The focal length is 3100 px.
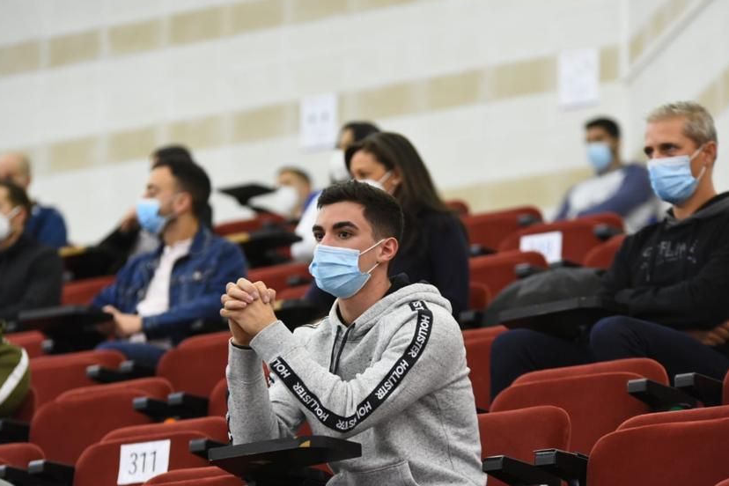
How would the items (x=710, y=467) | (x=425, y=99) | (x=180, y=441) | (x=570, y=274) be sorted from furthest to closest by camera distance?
(x=425, y=99), (x=570, y=274), (x=180, y=441), (x=710, y=467)

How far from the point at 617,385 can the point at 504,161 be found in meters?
8.93

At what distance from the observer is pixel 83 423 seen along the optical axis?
7.87 meters

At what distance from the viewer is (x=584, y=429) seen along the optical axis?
6377mm

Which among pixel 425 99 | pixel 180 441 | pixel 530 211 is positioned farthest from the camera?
pixel 425 99

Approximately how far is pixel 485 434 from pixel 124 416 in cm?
180

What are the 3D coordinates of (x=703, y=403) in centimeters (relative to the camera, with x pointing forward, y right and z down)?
(633, 69, 33)

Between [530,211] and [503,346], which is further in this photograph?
[530,211]

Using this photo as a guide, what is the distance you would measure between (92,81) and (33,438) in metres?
9.63

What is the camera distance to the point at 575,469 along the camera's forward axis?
5.54 metres

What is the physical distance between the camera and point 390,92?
1587 cm

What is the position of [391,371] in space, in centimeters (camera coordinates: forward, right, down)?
(551, 5, 23)

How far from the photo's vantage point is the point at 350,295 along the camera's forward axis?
5958 mm

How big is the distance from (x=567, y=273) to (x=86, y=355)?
1471mm

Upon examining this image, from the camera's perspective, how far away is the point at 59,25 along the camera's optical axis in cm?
1761

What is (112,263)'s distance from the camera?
12.3 metres

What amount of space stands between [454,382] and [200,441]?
104 cm

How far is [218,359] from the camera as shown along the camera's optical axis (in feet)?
27.2

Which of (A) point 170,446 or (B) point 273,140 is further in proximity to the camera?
(B) point 273,140

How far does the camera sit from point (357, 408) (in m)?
5.47

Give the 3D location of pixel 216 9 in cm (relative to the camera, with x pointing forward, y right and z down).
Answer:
(1688, -81, -127)

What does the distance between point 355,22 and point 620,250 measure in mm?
8424

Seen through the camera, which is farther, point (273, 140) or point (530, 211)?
point (273, 140)
